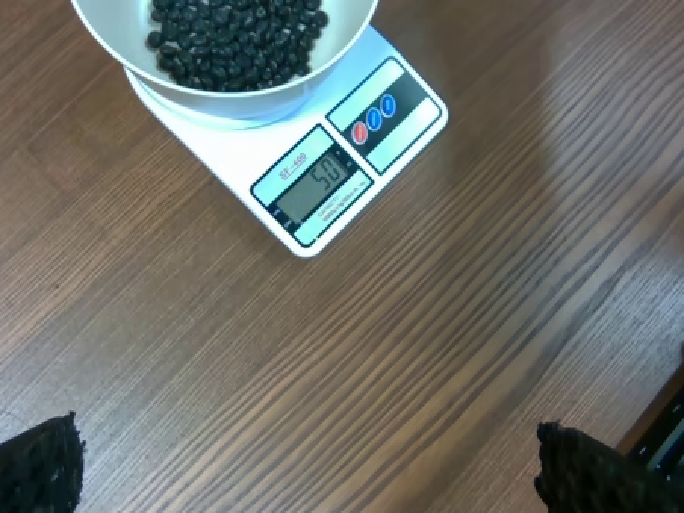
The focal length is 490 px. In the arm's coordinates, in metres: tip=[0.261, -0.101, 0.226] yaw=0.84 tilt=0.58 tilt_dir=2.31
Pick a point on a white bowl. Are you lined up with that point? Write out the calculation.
White bowl: at (118, 23)
Spot straight below the gripper: (297, 365)
Gap right in the picture ~ -0.109 m
Gap up in the picture ~ 0.202 m
Picture right, in the arm's axes = (cos(yaw), sin(yaw)) = (cos(0.84), sin(0.84)) = (0.667, 0.745)
Picture up, in the arm's axes = (-sin(yaw), cos(yaw)) = (-0.745, 0.667)
Move = gap right * picture right + gap up * picture up = -0.109 * (0.667, 0.745) + 0.202 * (-0.745, 0.667) = (-0.223, 0.054) m
Goal = tip + move = (0.261, -0.101) + (-0.223, 0.054) = (0.038, -0.047) m
Length of the move = sqrt((-0.223)**2 + 0.054**2) = 0.229 m
Lined up (within 0.02 m)? 0.229 >= 0.02, so no
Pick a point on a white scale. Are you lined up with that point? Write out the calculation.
White scale: at (307, 167)
Spot straight below the gripper: (297, 365)
Gap right in the picture ~ 0.005 m
Gap up in the picture ~ 0.132 m
Picture right, in the arm's axes = (cos(yaw), sin(yaw)) = (cos(0.84), sin(0.84)) = (0.667, 0.745)
Picture up, in the arm's axes = (-sin(yaw), cos(yaw)) = (-0.745, 0.667)
Move = gap right * picture right + gap up * picture up = 0.005 * (0.667, 0.745) + 0.132 * (-0.745, 0.667) = (-0.095, 0.092) m
Goal = tip + move = (0.261, -0.101) + (-0.095, 0.092) = (0.166, -0.009) m
Length of the move = sqrt((-0.095)**2 + 0.092**2) = 0.132 m
Lined up (within 0.02 m)? 0.132 >= 0.02, so no
